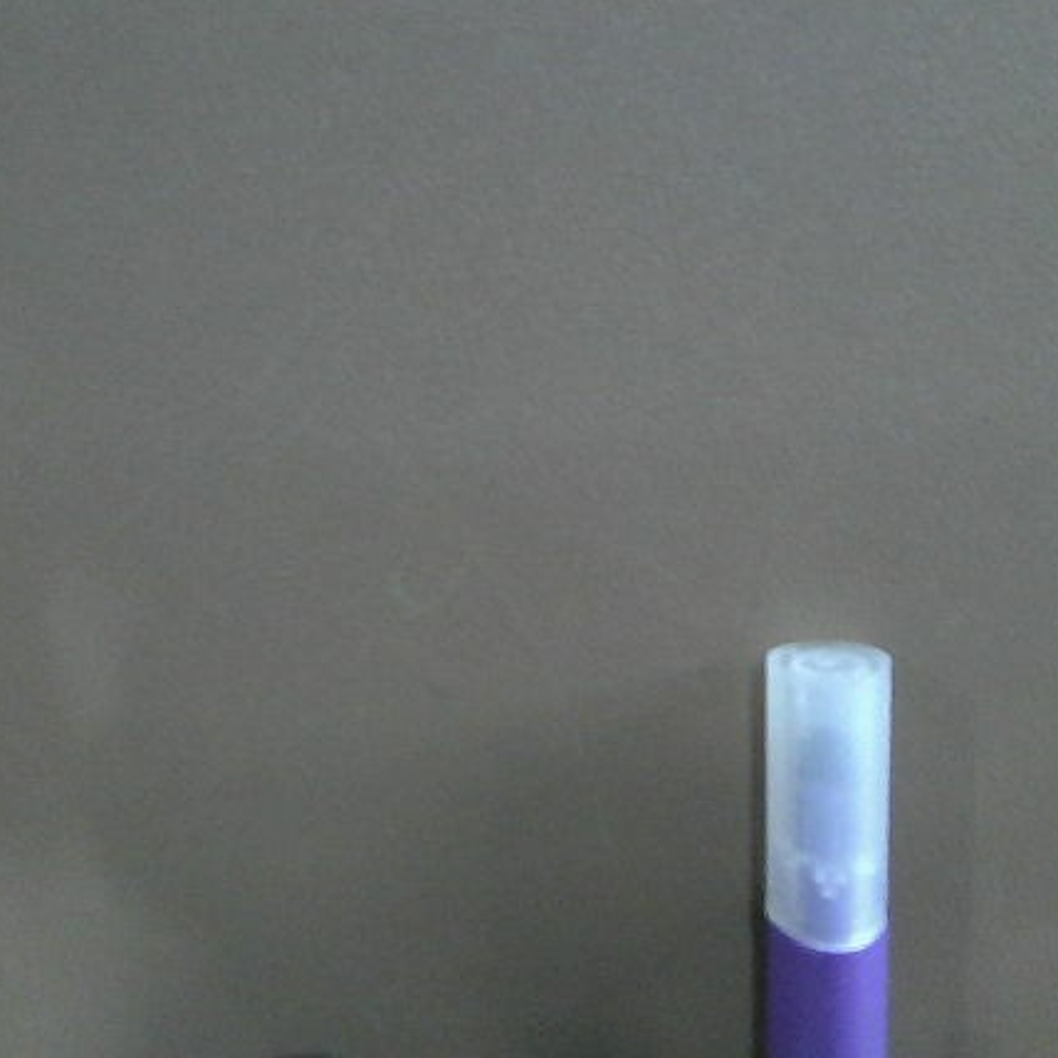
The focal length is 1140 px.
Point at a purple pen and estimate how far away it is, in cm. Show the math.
Location: (829, 688)
Opposite edges: (767, 849), (886, 850)
Size in pixels = √((886 - 767)² + (850 - 849)²) = 119 px
Physical size ≈ 1.5 cm
Depth = focal length × physical size / size in pixels = 1140 × 1.5 / 119 = 14.4 cm
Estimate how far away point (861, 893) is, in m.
0.142
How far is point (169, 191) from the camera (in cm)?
14.5
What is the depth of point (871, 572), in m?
0.150
